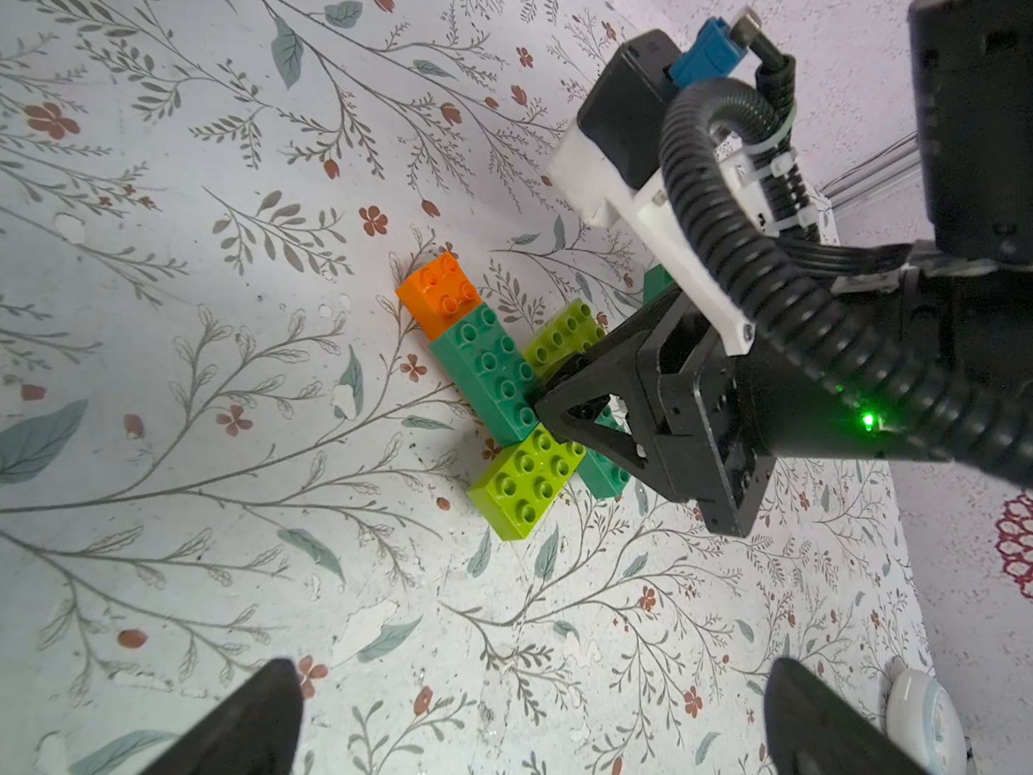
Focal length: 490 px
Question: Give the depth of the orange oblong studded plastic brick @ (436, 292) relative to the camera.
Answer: 25.2 cm

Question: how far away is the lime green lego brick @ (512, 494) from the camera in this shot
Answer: 22.6 cm

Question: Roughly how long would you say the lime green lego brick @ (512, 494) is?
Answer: 5.0 cm

